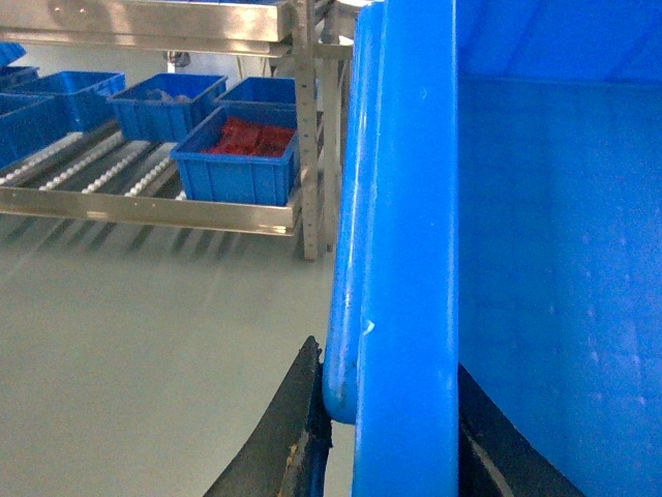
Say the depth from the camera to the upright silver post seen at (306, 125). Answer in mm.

About 1162mm from the camera.

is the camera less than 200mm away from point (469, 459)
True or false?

true

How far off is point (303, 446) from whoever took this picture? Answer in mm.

That's 64mm.

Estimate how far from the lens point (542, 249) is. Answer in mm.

Point (542, 249) sits about 236mm away.

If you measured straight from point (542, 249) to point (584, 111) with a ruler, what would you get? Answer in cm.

The distance is about 10cm.

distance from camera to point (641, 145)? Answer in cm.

About 25cm.

